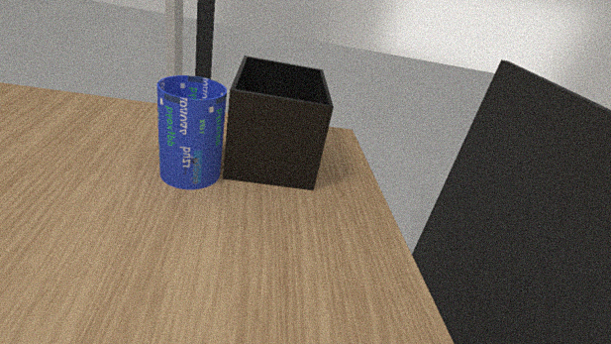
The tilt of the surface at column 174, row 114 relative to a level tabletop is 90°.
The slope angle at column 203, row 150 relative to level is 90°.
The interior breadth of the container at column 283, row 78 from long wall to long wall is 14.1 cm.
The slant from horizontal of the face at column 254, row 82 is 90°.
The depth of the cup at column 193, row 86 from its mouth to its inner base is 14.0 cm.
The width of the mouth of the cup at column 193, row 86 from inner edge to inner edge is 9.0 cm.
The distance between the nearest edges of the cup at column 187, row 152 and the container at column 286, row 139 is 0.5 cm.
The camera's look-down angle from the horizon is 31°.
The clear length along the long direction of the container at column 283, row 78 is 18.4 cm.
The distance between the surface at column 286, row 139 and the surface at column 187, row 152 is 14.8 cm.
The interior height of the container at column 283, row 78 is 14.8 cm.
